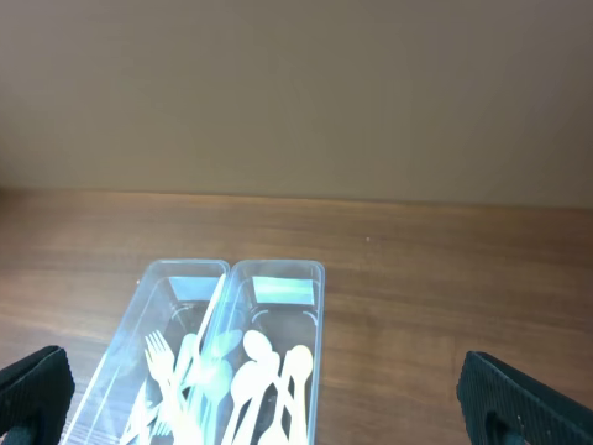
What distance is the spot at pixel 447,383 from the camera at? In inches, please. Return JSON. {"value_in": 20.4}
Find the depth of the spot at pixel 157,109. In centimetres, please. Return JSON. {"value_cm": 74.4}
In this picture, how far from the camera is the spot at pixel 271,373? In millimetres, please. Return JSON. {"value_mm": 543}
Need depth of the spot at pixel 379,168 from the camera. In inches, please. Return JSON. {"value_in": 29.2}
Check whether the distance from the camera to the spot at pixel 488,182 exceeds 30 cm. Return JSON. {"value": true}
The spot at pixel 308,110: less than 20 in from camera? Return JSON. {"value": false}
